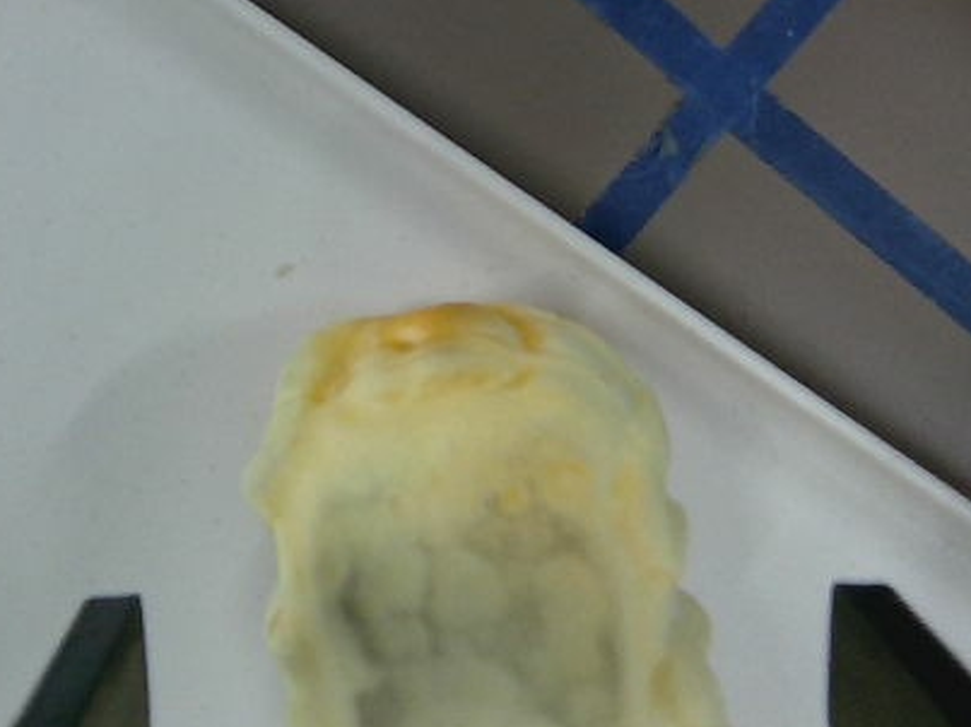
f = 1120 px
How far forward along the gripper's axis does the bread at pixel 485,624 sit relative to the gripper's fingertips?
0.006 meters.
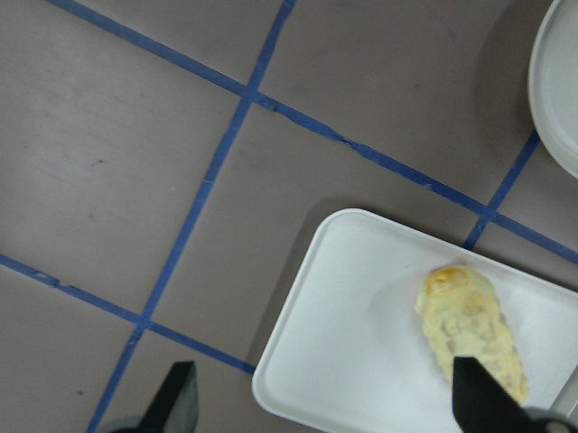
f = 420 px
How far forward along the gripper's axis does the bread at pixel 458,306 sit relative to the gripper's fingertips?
0.189 meters.
